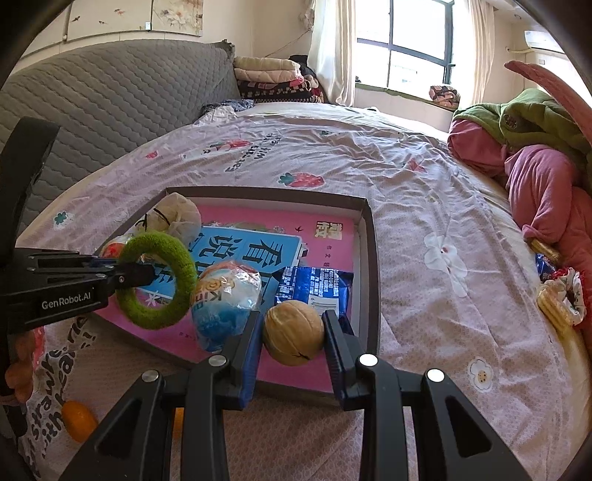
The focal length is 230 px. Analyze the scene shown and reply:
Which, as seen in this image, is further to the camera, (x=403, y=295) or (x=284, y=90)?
(x=284, y=90)

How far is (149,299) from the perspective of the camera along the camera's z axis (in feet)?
0.610

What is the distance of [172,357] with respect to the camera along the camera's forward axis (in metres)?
0.123

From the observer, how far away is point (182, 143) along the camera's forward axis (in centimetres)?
55.4

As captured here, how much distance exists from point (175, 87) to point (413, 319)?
1.321 m

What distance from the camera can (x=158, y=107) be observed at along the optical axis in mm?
738

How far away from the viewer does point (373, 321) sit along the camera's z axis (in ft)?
0.477

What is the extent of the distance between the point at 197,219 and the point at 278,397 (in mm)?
201

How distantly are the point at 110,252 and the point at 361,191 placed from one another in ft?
1.158

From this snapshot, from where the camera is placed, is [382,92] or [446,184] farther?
[382,92]

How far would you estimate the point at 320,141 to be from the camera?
1.766 ft

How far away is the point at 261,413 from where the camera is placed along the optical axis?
12.1cm

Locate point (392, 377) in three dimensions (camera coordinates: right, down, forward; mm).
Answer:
(34, 41, 65)

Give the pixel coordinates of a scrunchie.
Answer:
(561, 299)

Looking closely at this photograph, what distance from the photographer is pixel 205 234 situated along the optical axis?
0.851 feet

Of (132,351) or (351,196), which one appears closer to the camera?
(132,351)

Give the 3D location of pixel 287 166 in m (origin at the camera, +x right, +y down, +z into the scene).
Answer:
(-0.013, -0.177, 0.409)

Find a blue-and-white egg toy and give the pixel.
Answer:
(225, 299)

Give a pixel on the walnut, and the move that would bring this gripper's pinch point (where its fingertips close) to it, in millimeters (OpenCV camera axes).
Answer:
(293, 332), offset (-1, -3, -30)

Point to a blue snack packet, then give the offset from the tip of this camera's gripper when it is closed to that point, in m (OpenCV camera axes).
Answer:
[315, 287], offset (0.015, -0.016, 0.036)

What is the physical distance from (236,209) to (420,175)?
1.209 feet
